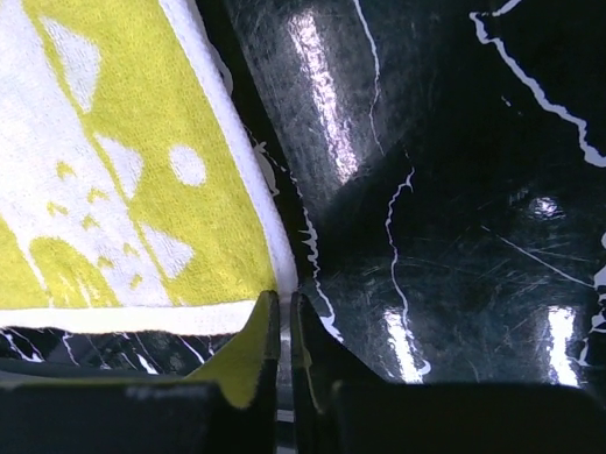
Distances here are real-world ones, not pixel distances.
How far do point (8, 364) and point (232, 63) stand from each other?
28.8 cm

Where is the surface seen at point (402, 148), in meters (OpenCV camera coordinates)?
(0.026, -0.020, 0.120)

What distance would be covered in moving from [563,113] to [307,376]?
79 mm

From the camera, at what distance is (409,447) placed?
3.1 cm

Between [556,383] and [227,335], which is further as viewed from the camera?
[227,335]

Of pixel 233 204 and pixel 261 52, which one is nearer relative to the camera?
pixel 261 52

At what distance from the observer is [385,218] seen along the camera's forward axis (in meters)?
0.132

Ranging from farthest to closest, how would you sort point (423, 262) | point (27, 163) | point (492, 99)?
point (27, 163) → point (423, 262) → point (492, 99)

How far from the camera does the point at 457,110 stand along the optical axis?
11.0 cm

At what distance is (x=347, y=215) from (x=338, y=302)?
1.36 inches

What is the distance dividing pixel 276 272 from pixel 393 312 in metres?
0.040

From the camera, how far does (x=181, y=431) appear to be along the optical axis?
0.032 meters

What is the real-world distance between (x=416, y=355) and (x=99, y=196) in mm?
124

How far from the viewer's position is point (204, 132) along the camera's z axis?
133 millimetres

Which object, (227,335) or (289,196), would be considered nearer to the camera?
(289,196)

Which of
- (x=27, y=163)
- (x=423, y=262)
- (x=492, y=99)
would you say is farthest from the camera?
(x=27, y=163)

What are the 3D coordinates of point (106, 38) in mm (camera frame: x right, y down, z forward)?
(-56, -53, 129)

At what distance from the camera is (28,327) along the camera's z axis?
258mm

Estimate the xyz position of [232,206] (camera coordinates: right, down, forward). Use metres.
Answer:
(-0.022, -0.006, 0.143)

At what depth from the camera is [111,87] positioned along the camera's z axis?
5.38 inches

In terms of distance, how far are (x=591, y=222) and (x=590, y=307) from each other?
2.6 cm

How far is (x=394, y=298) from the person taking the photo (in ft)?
0.477

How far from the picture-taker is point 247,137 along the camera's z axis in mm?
131
